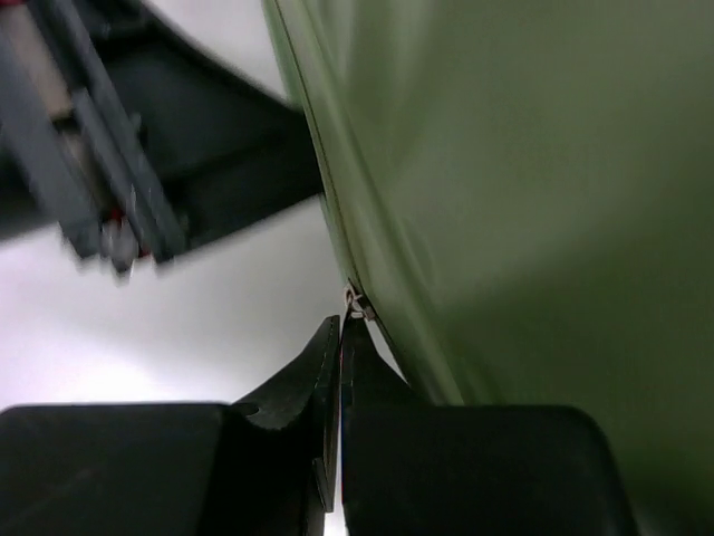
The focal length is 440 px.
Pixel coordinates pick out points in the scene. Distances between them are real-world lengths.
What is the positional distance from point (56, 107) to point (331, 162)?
83 millimetres

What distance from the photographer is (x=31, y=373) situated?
245 millimetres

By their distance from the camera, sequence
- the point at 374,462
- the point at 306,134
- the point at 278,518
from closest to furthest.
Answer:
the point at 374,462 < the point at 278,518 < the point at 306,134

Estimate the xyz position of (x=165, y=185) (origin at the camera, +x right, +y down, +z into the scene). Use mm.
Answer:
(-53, -23, 120)

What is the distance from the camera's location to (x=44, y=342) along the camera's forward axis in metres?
0.249

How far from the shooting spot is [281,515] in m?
0.055

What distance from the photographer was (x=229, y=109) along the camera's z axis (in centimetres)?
13.7

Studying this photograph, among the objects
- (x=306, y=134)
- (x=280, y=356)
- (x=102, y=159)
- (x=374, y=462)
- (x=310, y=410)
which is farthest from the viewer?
(x=280, y=356)

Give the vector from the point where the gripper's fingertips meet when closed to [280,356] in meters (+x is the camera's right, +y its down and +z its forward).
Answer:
(-0.038, 0.028, 0.095)

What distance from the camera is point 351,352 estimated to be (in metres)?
0.110

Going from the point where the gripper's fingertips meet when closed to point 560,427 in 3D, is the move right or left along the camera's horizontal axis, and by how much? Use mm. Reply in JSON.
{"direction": "right", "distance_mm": 20}

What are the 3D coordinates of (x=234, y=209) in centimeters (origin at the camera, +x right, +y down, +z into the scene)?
(-3.8, -1.9, 13.4)

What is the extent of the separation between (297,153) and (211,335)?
0.139 metres

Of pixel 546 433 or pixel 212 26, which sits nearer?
pixel 546 433

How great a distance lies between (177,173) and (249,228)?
26 mm

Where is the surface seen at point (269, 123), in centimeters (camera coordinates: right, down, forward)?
(-3.0, -4.9, 14.5)

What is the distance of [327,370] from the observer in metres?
0.098

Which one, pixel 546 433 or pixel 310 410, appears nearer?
pixel 546 433

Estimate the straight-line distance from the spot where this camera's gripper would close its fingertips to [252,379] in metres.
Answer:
0.114

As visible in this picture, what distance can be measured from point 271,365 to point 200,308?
5.3 centimetres

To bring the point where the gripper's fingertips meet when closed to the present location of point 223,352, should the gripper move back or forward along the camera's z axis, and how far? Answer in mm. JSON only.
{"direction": "forward", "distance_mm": 96}

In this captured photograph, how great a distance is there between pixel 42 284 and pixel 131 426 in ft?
0.921

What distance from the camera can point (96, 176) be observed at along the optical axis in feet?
0.366

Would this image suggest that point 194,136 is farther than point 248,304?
No

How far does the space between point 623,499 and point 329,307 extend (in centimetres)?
22.3

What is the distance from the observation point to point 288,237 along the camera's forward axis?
260mm

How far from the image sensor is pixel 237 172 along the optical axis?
0.137 metres
